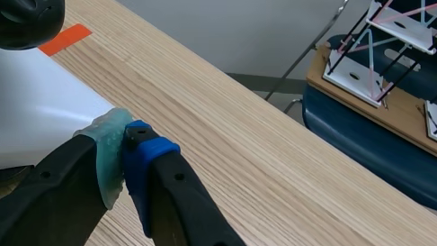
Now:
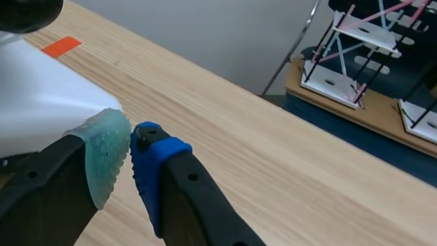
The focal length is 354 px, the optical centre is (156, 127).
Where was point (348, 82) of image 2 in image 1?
[374, 78]
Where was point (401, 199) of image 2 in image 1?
[412, 237]
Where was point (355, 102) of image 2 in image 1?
[378, 100]
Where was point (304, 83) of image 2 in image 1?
[327, 75]
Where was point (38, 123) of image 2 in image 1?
[33, 137]
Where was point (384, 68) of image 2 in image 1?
[417, 65]
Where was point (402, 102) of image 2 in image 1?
[429, 104]
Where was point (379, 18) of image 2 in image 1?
[418, 14]
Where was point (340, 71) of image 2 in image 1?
[367, 65]
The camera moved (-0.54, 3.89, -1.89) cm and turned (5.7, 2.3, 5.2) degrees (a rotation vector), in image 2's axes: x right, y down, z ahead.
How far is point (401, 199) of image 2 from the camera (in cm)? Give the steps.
In image 1: (412, 237)
Lens distortion: too large to triangulate
Depth by eye ≈ 31.7 cm
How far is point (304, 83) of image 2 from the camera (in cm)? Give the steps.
In image 1: (327, 75)
Lens distortion: small
Corrected for the turn = (327, 75) rotated by (-5.7, -2.3, -5.2) degrees = (304, 97)
Parallax in y = 97 - 83 = 14 px
Pixels from centre = 97 - 127 = -30 px
Depth = (focal length × move down - pixels from centre × move ahead) / parallax = (354 × 3.89 - (-30) × (-1.89)) / 14 = (1377.06 - 56.7) / 14 = 1320.36 / 14 = 94.3 cm
